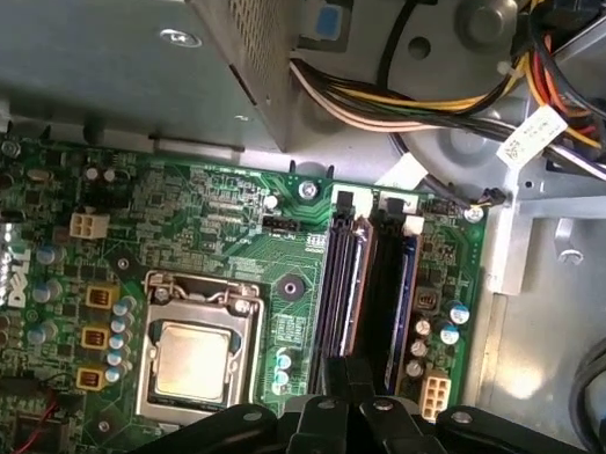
**How much distance lies between the processor socket at column 191, row 363 and the power supply at column 78, row 56, point to point? I need it in cm. Leave out the unit.**
14.3

**Depth ordering question: point column 367, row 232 in front of the power supply at column 78, row 56 relative to the camera?**
No.

**Given the processor socket at column 191, row 363 and point column 540, row 89, return the one closer to the camera.**
point column 540, row 89

**camera to point column 110, row 434 distance pls
I need it in cm. Leave out the unit.**
20.6

**Taking point column 134, row 24 as the reference, how far behind it is point column 307, row 129 in depth? I need it in cm. Leave out the unit.**
13.9

**Distance, point column 134, row 24 to point column 567, row 417? I need it in cm. Leave out the unit.**
24.5

**Kindly provide the distance between point column 307, row 129 and point column 540, row 89. I need it in cm. Leave out the unit.**
9.4

**Depth of point column 464, row 371 from the viewer? I need it in cm. Leave out the unit.**
20.9

